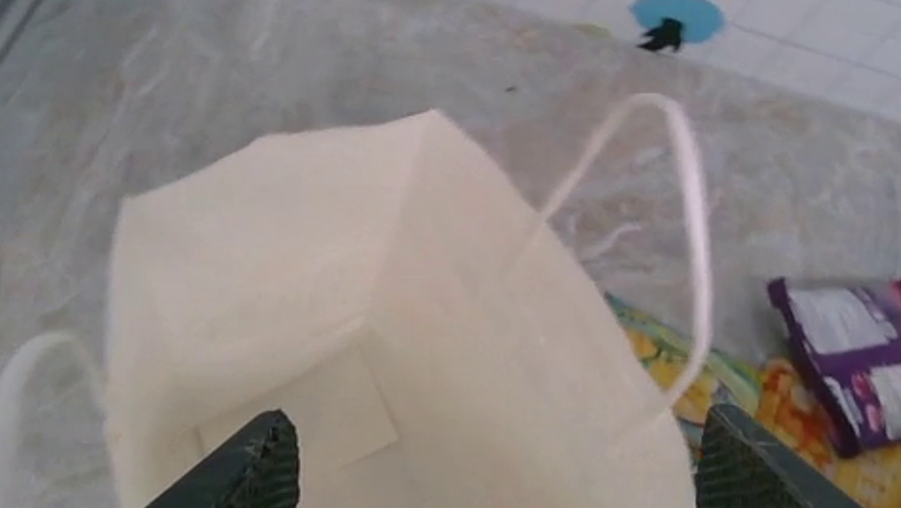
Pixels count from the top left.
Prompt: Would the white handle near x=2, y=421 be in the half of this photo touching the neighbouring image if the neighbour went on the right?
Response: no

Prompt: Which side should I shove the white handle from, right or left, so it slides out of the frame across the closer side edge?
Response: right

